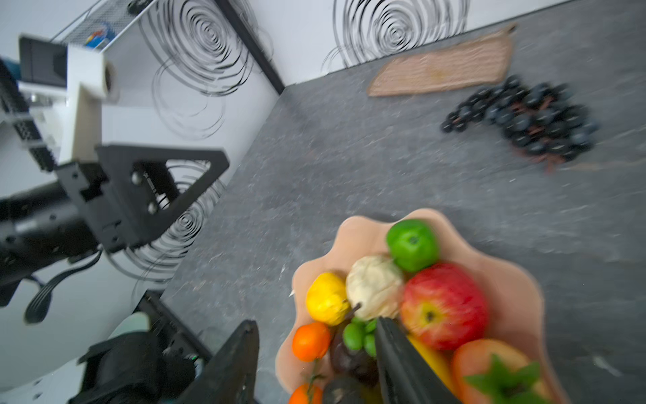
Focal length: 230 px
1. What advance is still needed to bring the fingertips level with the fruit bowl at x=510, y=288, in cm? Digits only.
7.6
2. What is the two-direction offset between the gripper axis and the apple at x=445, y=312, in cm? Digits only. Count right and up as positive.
10.8, -7.3
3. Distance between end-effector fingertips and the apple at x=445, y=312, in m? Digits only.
0.145
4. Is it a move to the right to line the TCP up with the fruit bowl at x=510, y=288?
Yes.
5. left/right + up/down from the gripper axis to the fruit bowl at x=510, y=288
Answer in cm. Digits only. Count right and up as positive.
16.7, -6.1
